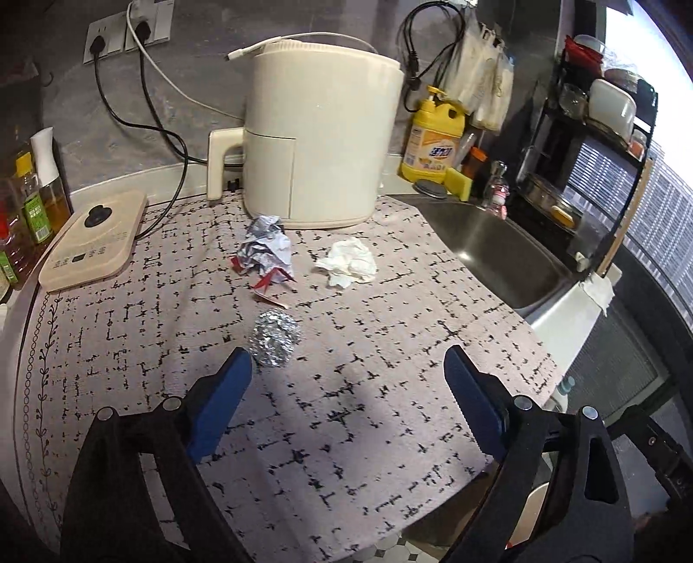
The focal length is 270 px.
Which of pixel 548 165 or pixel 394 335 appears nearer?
pixel 394 335

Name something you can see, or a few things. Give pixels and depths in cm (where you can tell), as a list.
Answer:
- crumpled white tissue [349, 262]: 31.7 cm
- crumpled foil ball [274, 339]: 20.3 cm
- steel sink [498, 256]: 59.6 cm
- cream air fryer [323, 143]: 28.6 cm
- induction cooker [93, 241]
- patterned mat [347, 412]: 19.7 cm

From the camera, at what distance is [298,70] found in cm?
22.2

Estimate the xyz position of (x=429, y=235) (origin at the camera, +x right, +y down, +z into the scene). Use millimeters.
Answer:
(134, -68, 418)

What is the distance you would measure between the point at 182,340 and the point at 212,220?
219 mm

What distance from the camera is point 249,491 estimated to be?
0.13 meters

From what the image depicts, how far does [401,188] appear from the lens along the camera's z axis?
1.897 feet

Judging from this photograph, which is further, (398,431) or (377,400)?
(377,400)

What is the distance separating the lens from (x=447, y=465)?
0.546 feet

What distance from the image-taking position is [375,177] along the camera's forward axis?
0.36 m

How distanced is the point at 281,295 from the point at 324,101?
222 millimetres

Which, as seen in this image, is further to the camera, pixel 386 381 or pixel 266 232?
pixel 266 232

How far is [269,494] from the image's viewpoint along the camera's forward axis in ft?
0.44

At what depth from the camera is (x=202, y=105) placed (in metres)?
0.36

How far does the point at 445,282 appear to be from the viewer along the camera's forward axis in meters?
0.33

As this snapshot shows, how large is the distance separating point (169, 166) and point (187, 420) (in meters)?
0.51

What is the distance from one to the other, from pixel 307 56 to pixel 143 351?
34.3cm

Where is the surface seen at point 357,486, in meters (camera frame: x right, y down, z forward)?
(0.008, 0.152, 0.151)
